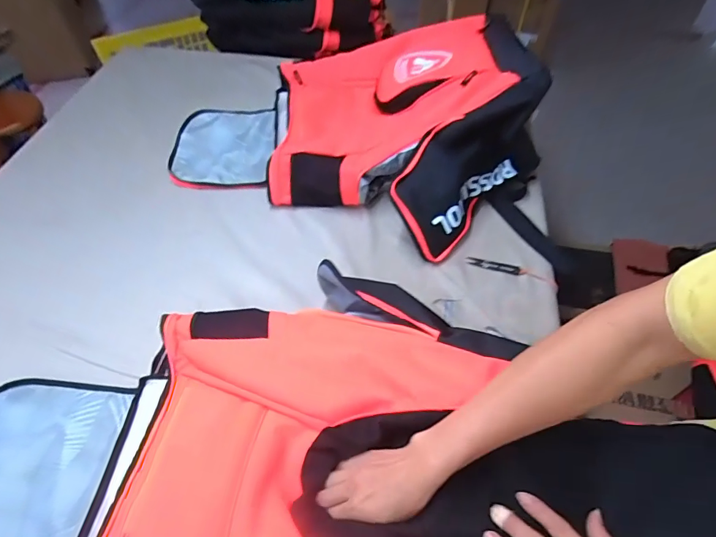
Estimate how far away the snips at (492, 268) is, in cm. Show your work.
Endpoints: (466, 260), (526, 273)
Physical size ≈ 12.1 cm
Apparent size = √((526 - 466)² + (273 - 260)²) = 61 px
Focal length ≈ 420 px
Depth = focal length × physical size / apparent size = 420 × 12.1 / 61 = 83.3 cm
